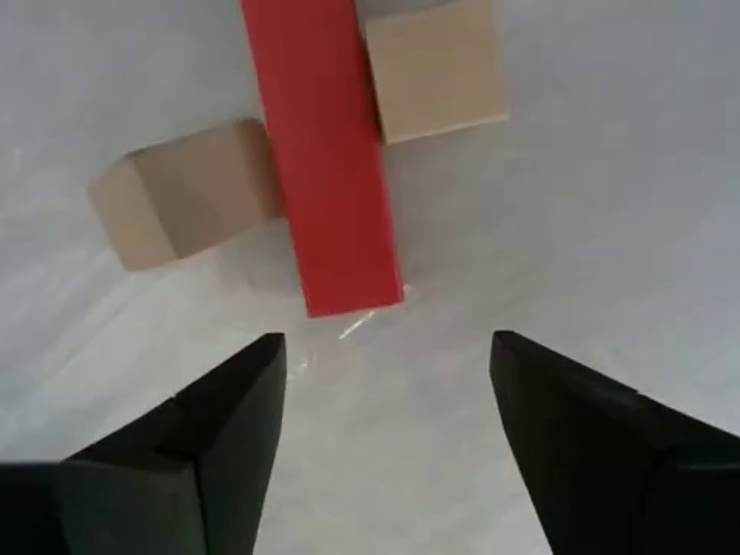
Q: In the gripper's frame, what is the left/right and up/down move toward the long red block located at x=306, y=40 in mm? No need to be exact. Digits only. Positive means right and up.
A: -23, 67
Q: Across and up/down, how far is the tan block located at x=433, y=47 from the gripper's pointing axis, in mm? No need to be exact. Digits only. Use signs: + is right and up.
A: 9, 65
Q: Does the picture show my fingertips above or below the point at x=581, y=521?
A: above
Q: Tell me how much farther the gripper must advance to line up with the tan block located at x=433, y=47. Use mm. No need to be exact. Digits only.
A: 40
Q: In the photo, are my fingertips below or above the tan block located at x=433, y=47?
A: below
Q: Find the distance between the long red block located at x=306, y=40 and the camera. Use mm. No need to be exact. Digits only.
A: 130
